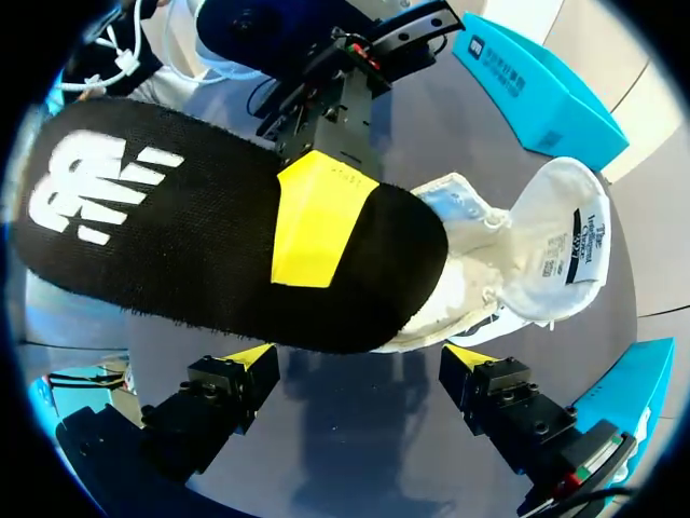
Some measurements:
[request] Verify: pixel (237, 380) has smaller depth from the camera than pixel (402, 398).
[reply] yes
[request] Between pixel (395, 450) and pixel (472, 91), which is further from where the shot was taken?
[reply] pixel (472, 91)
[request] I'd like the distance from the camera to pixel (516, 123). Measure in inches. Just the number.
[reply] 10.1
